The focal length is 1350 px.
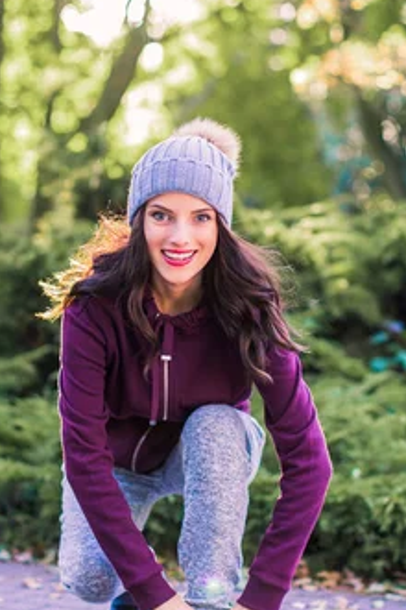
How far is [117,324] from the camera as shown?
141 inches

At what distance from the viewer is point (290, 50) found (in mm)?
23422

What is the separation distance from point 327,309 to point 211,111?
69.1ft

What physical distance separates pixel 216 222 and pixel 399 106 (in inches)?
575

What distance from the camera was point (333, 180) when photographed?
25.0 meters

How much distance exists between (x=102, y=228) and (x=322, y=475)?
0.97 metres

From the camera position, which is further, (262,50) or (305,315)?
(262,50)

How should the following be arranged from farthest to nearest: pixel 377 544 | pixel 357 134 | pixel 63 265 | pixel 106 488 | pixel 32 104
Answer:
1. pixel 357 134
2. pixel 32 104
3. pixel 63 265
4. pixel 377 544
5. pixel 106 488

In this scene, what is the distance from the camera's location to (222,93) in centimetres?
2835

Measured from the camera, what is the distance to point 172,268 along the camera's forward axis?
11.5 feet

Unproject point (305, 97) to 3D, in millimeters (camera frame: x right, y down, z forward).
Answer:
(1594, -3231, 20948)

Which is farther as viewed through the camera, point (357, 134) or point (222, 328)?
point (357, 134)

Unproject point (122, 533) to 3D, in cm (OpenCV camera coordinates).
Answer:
(-20, 57, 337)

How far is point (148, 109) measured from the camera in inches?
1167

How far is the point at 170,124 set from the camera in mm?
28590

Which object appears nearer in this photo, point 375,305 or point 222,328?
point 222,328

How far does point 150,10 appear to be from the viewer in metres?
13.3

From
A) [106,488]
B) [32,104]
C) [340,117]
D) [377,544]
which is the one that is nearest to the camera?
[106,488]

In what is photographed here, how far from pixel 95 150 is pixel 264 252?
17.9ft

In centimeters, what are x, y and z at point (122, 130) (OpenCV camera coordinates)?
(-174, -378, 2916)

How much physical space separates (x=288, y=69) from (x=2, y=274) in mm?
18965

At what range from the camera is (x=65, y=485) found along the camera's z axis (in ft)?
12.7

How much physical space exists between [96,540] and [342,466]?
237 cm
